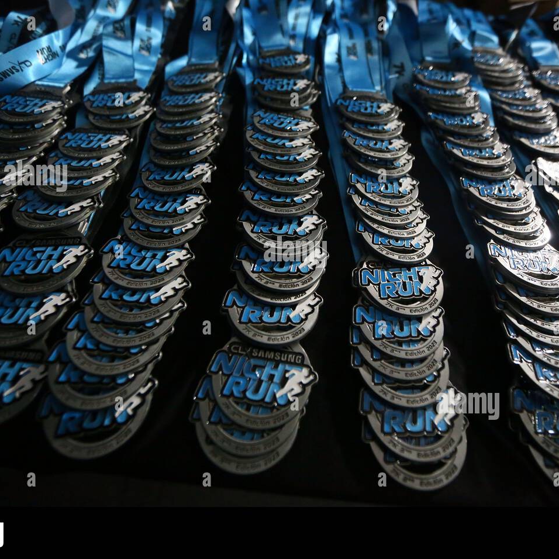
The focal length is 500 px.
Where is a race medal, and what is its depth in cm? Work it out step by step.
Pixel: (94, 424)
Edge pixels: (45, 435), (147, 411)
Apparent span = sqrt((147 - 45)^2 + (435 - 411)^2) = 105 px
Actual span: about 6.9 cm
Distance from the camera = focal length * actual span / apparent span = 500 * 6.9 / 105 = 32.9 cm
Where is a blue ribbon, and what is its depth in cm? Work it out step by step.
Pixel: (333, 127)
Edge pixels: (333, 20), (356, 262)
Apparent span = sqrt((356 - 333)^2 + (262 - 20)^2) = 243 px
Actual span: about 26.3 cm
Distance from the camera = focal length * actual span / apparent span = 500 * 26.3 / 243 = 54.1 cm
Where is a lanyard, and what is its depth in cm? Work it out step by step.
Pixel: (355, 58)
Edge pixels: (345, 19), (363, 90)
Apparent span = sqrt((363 - 345)^2 + (90 - 19)^2) = 73 px
Actual span: about 8.5 cm
Distance from the camera = focal length * actual span / apparent span = 500 * 8.5 / 73 = 58.2 cm
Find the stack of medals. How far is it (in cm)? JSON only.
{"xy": [530, 272], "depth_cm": 39.8}
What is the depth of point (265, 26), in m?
0.602
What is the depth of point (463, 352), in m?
0.384
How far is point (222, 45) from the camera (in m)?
0.598
